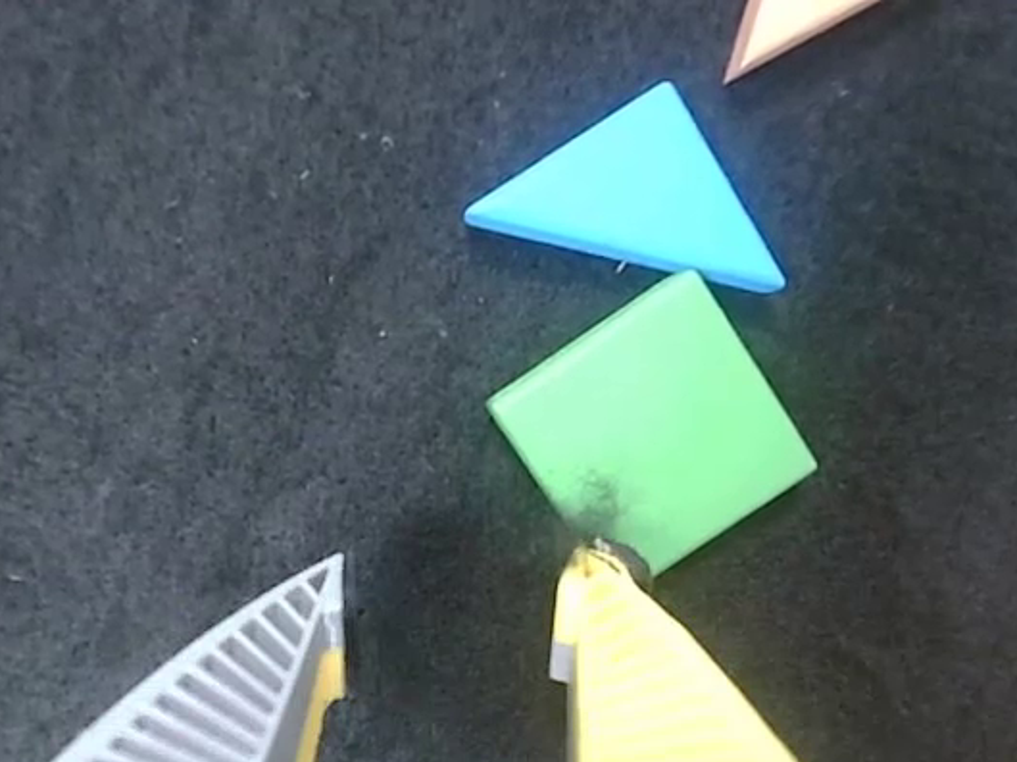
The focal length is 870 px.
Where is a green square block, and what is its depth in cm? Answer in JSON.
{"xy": [652, 428], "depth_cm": 12.7}
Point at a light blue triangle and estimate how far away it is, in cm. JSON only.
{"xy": [635, 191], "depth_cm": 12.6}
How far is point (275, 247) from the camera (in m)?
0.131
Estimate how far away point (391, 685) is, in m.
0.136
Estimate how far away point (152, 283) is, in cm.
13.1
